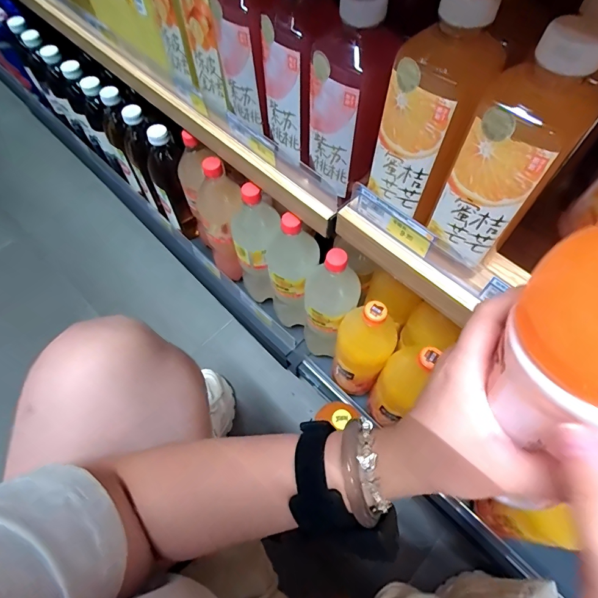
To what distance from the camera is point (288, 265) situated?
614mm

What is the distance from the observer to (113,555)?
0.700 ft

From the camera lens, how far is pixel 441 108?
0.968 ft

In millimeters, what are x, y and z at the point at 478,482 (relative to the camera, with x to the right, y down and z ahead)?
(95, 98, 200)

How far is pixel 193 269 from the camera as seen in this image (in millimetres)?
867

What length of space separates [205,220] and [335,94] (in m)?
0.388

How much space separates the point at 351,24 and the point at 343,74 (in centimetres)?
3.8

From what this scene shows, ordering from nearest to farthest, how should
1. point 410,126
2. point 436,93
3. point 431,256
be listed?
1. point 436,93
2. point 410,126
3. point 431,256

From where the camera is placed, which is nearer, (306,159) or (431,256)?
(431,256)

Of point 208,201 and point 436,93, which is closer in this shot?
point 436,93

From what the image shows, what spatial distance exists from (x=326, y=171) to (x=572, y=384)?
0.358 meters

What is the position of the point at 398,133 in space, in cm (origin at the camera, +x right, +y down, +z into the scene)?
(9.0, -14.9, 34.0)

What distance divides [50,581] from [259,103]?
0.484 metres

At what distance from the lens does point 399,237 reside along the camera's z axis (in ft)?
1.378

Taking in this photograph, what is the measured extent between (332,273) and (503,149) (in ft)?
0.966

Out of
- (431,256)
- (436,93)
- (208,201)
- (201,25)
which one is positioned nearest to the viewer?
(436,93)

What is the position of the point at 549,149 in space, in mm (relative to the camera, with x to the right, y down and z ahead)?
(174, -104, 261)

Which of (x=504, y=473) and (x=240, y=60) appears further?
(x=240, y=60)

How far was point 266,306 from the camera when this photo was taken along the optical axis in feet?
2.610

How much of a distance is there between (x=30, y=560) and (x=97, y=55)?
91.3 cm

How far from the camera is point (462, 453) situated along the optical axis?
20.4 cm

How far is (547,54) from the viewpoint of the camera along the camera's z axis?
0.240 m

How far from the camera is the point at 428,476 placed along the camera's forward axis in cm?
21.6
